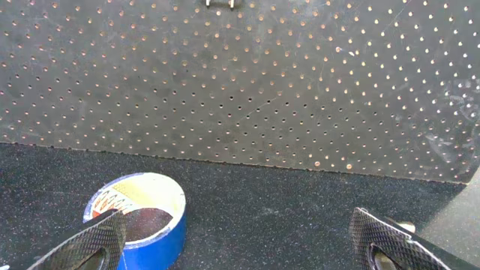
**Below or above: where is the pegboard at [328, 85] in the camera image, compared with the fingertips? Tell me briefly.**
In the camera image, the pegboard at [328, 85] is above the fingertips.

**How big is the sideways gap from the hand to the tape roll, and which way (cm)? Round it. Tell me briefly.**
Estimate: 11 cm to the left.

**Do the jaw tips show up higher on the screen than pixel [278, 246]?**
Yes.

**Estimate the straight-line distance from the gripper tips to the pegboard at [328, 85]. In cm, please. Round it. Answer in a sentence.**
I'd put it at 28 cm.

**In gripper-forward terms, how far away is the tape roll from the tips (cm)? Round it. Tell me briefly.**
Looks like 14 cm.

